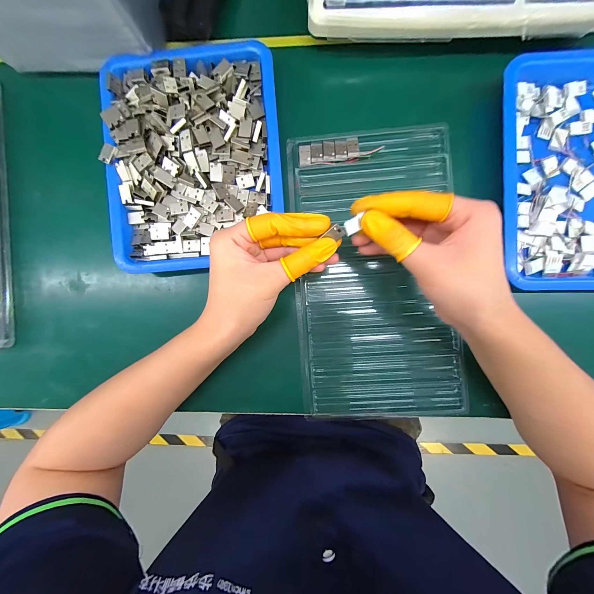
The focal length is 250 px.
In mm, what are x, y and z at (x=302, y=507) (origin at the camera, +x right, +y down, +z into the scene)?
(6, 200, 238)

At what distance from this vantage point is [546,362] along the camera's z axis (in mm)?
172

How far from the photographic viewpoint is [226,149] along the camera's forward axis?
0.808ft

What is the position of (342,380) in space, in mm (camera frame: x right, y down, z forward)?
(48, 89, 266)

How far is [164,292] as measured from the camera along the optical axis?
0.896 feet

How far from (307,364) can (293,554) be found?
150 mm

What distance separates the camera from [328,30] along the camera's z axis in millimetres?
237

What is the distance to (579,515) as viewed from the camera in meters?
0.217

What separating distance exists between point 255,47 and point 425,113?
19.4cm

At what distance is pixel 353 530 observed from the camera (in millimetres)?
225

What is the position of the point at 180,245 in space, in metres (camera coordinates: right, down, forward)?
(-0.118, -0.053, 0.254)

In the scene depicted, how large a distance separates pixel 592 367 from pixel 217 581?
432mm

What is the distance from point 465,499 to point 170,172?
127.3cm

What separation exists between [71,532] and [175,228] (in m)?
0.254

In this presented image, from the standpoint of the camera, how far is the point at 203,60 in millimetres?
249

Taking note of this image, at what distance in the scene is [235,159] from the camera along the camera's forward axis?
0.251 m

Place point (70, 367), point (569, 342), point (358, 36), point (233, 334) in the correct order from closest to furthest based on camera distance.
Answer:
point (233, 334), point (358, 36), point (70, 367), point (569, 342)

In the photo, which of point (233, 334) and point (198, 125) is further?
point (198, 125)

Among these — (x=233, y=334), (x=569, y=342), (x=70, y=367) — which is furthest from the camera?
(x=569, y=342)

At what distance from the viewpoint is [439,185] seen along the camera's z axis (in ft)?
0.813

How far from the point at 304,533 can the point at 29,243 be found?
0.413 meters

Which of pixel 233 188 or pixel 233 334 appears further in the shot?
pixel 233 188

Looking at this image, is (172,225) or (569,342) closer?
(172,225)
